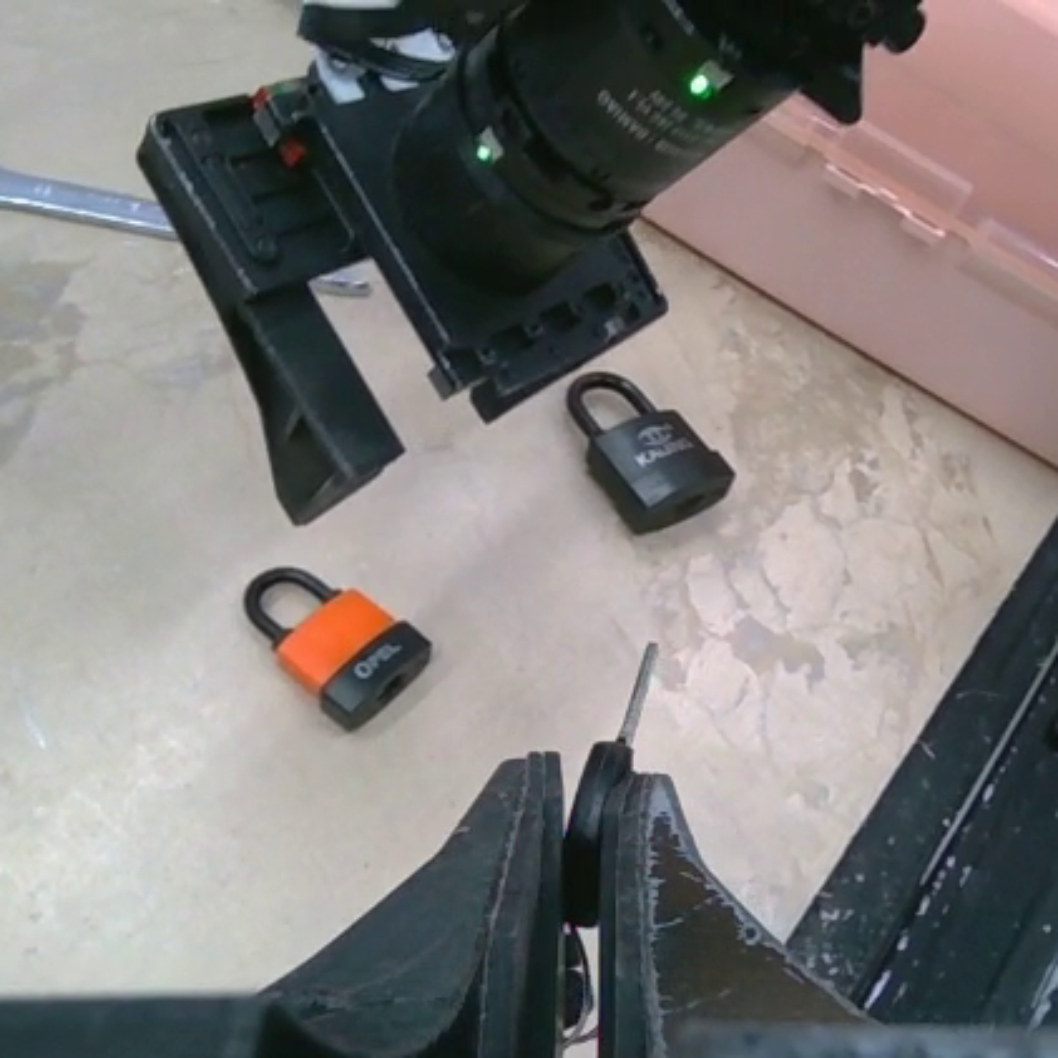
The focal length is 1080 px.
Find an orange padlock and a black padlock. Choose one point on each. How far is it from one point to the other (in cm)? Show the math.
Orange padlock: at (350, 652), depth ≈ 41.2 cm
Black padlock: at (662, 476), depth ≈ 49.9 cm
Offset in the image plane ≈ 14.3 cm
Depth offset = 49.9 − 41.2 = 8.7 cm
Straight-line distance = √(offset in the image plane² + depth offset²) = √(14.3² + 8.7²) = 16.7 cm
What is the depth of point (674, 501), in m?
0.50
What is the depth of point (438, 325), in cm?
28.9
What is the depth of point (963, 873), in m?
0.47
